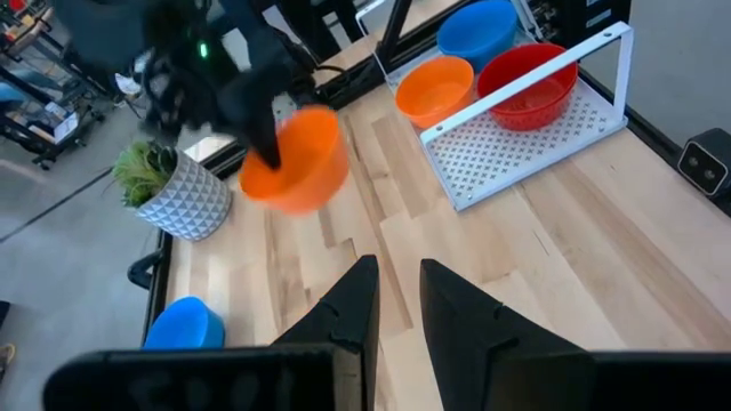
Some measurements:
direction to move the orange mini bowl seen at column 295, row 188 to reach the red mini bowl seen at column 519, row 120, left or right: right
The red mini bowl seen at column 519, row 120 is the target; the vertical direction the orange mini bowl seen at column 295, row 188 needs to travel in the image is up.
